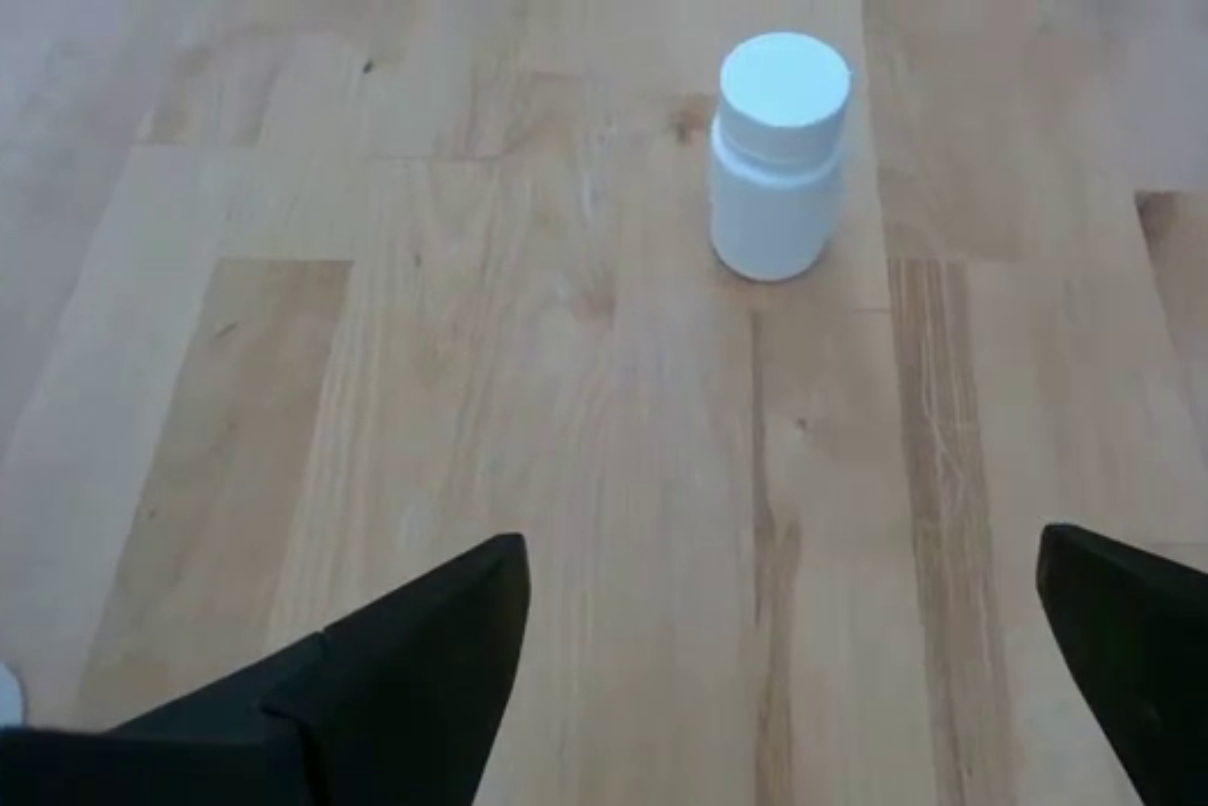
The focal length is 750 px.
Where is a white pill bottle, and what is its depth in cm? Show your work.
Pixel: (783, 72)
Endpoints: (711, 150), (840, 162)
Apparent span = √((840 - 711)² + (162 - 150)²) = 130 px
True span ≈ 3.7 cm
Depth = focal length · true span / apparent span = 750 · 3.7 / 130 = 21.3 cm
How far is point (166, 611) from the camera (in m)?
0.212
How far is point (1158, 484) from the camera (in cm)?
22.8
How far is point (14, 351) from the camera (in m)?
0.245
